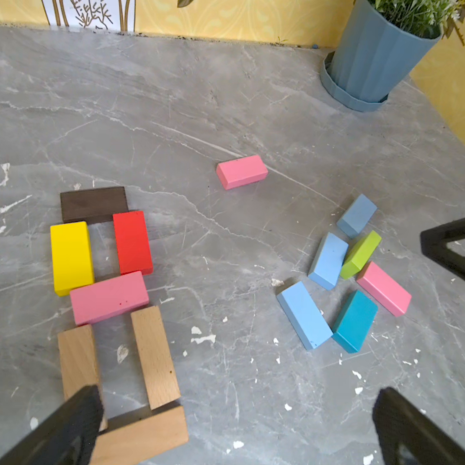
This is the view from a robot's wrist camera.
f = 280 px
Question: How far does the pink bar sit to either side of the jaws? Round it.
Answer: The left-right offset of the pink bar with respect to the end effector is 11 centimeters left.

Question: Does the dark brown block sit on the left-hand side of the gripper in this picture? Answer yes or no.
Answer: Yes

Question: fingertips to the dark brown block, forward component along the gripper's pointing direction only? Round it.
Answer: Along where the gripper points, the separation between its tips and the dark brown block is 20 centimeters.

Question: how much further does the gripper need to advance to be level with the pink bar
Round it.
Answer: The approach depth from the fingertips to the pink bar is about 14 centimeters.

